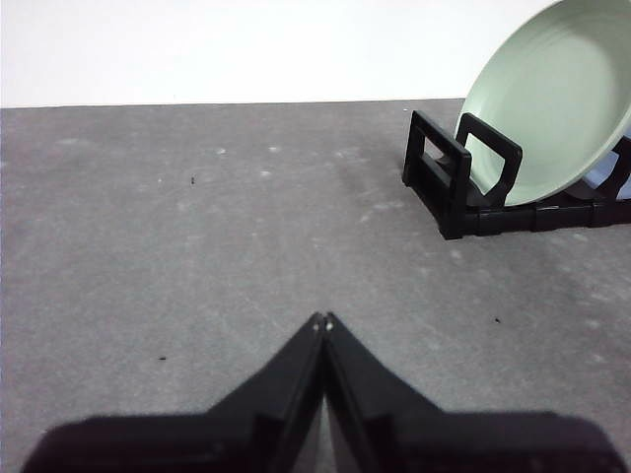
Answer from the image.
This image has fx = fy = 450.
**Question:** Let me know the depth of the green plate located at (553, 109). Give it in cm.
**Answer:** 40.1 centimeters.

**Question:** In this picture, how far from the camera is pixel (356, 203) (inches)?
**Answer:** 17.2 inches.

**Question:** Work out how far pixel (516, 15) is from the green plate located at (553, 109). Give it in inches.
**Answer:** 15.1 inches.

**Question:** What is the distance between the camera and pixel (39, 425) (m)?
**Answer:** 0.228 meters.

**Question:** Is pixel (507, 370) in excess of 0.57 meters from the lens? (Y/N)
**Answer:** N.

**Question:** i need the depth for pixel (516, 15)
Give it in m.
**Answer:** 0.694 meters.

